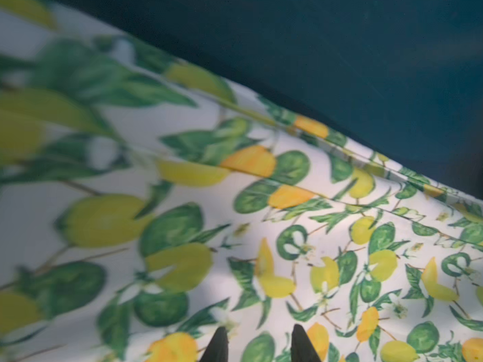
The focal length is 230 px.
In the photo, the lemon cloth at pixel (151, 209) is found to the left of the gripper.
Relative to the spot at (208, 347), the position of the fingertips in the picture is higher.
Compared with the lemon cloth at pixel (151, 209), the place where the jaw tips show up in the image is lower.
